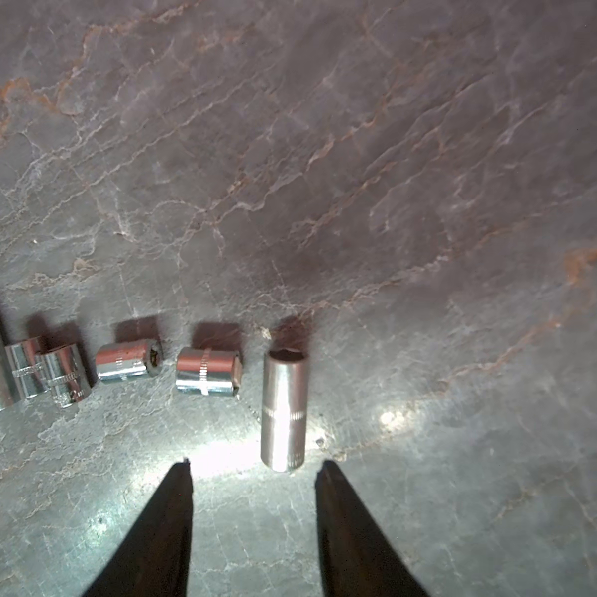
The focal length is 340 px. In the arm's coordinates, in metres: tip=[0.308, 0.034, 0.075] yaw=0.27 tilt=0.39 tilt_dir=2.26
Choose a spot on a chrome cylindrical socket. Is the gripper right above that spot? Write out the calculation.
Chrome cylindrical socket: pixel (286, 363)
Spot straight below the gripper: (269, 411)
Offset right in the picture ~ 0.007 m
Offset up in the picture ~ 0.020 m
Picture right, in the arm's axes = (cos(yaw), sin(yaw)) = (cos(0.27), sin(0.27)) = (0.964, 0.267)
Picture up, in the arm's axes = (-sin(yaw), cos(yaw)) = (-0.267, 0.964)
Move = offset right * picture right + offset up * picture up = 0.007 * (0.964, 0.267) + 0.020 * (-0.267, 0.964) = (0.001, 0.021) m
Target = tip + move = (0.308, 0.034) + (0.001, 0.021) = (0.309, 0.055) m
Distance to move = sqrt(0.001**2 + 0.021**2) = 0.021 m
Lined up (within 0.02 m)? 0.021 >= 0.02, so no
